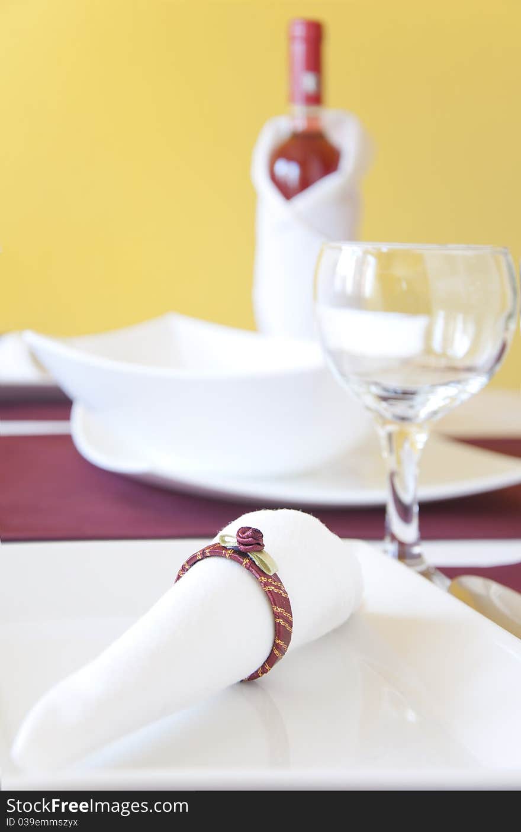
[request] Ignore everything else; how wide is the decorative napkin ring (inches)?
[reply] 1.9
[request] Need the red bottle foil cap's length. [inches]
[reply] 2.7
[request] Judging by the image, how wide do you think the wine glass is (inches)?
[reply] 3.4
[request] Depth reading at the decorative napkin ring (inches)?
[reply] 21.7
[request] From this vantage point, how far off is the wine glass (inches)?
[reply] 27.4
